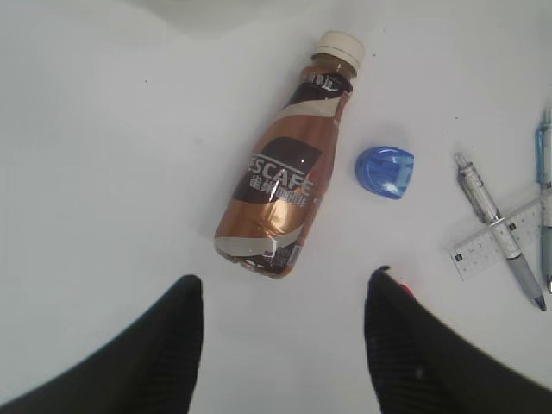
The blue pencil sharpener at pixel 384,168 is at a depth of 31 cm.
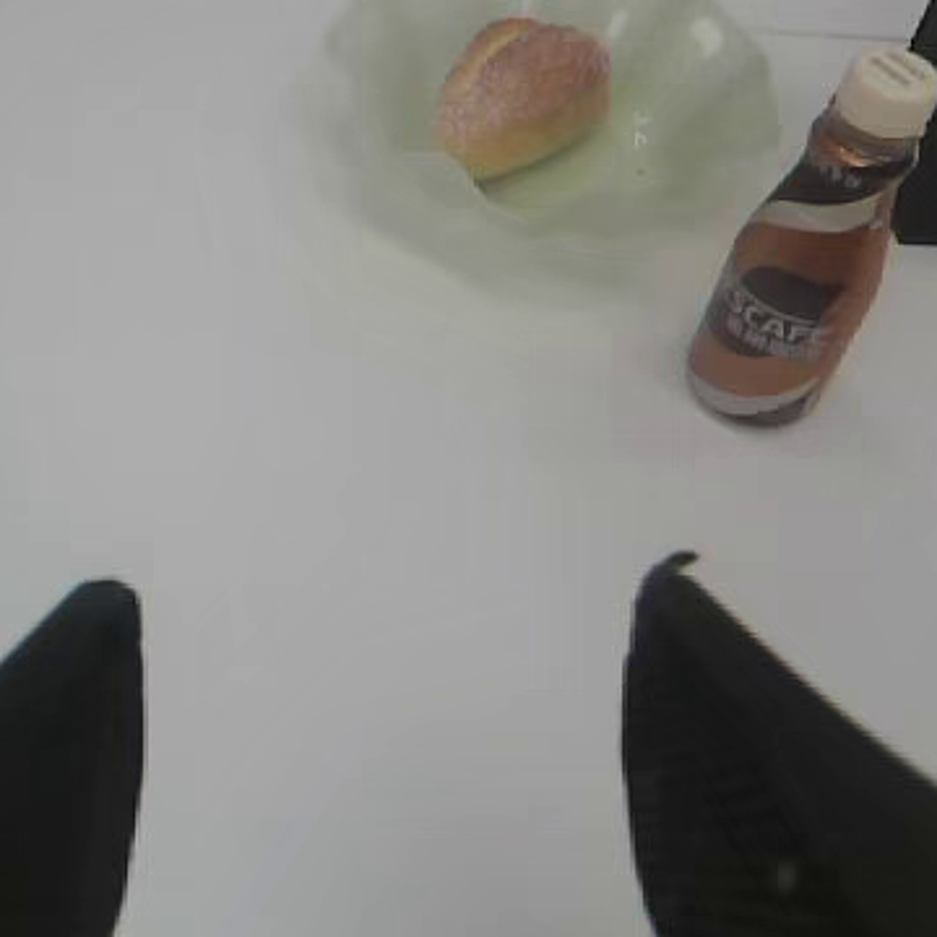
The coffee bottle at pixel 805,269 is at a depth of 48 cm.
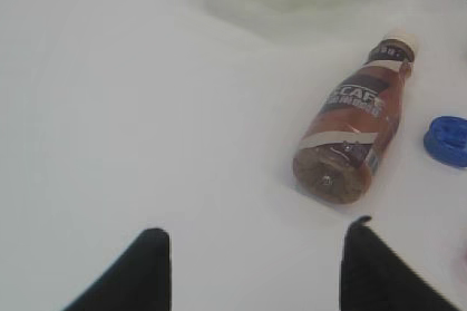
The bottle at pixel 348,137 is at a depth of 37 cm.
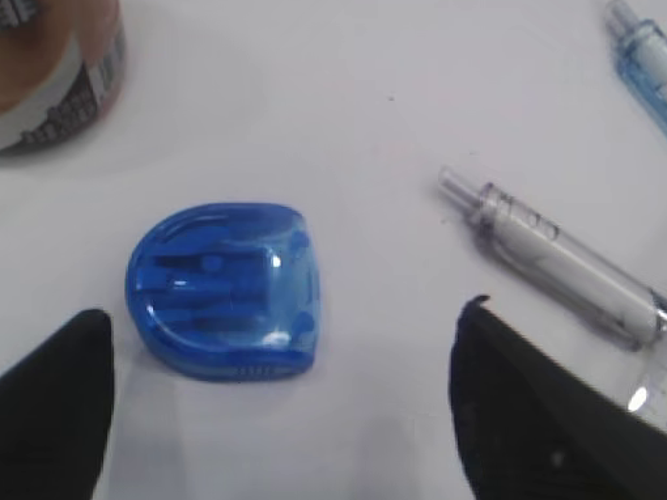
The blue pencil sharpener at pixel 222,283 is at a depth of 13 cm.
